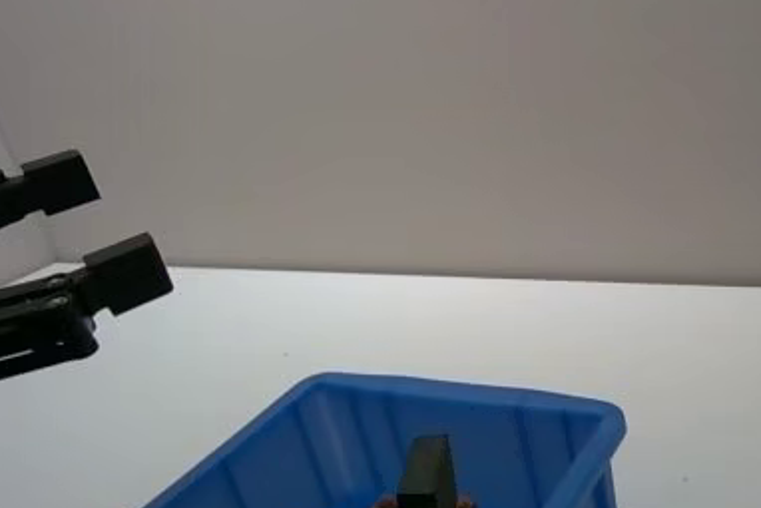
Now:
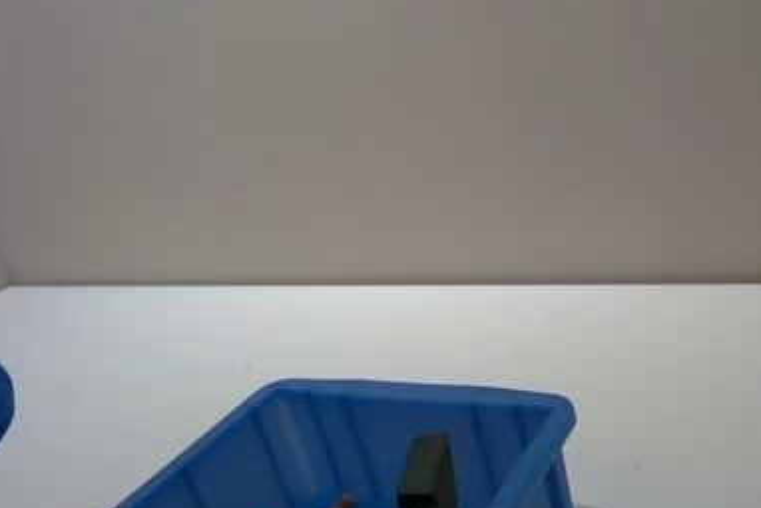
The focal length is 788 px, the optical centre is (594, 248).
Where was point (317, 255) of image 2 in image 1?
[358, 247]
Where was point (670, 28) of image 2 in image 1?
[727, 23]
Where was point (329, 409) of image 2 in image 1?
[370, 406]
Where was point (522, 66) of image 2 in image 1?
[572, 60]
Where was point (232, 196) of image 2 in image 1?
[274, 184]
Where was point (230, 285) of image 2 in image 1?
[270, 274]
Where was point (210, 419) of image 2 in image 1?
[248, 409]
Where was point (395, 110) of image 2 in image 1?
[441, 102]
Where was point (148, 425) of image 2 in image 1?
[187, 413]
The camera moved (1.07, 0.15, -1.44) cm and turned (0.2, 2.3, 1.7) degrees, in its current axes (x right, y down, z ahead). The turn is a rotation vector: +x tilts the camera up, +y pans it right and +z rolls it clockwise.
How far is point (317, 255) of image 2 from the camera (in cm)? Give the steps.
Match in image 1: (358, 247)
Lens distortion: small
Without the rotation = (358, 247) rotated by (-0.2, -2.3, -1.7) degrees = (323, 257)
Shift in x = 323 - 317 = 6 px, too small to triangulate
Depth ≈ 71.7 cm
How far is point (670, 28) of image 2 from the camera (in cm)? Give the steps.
Match in image 1: (727, 23)
Lens distortion: small
Without the rotation = (727, 23) rotated by (-0.2, -2.3, -1.7) degrees = (688, 24)
Shift in x = 688 - 670 = 18 px
Pixels from centre = 688 - 594 = 94 px
Depth = (focal length * move right - pixels from centre * move ahead) / shift = (788 * 1.07 - 94 * (-1.44)) / 18 = (843.16 - (-135.36)) / 18 = 978.52 / 18 = 54.4 cm
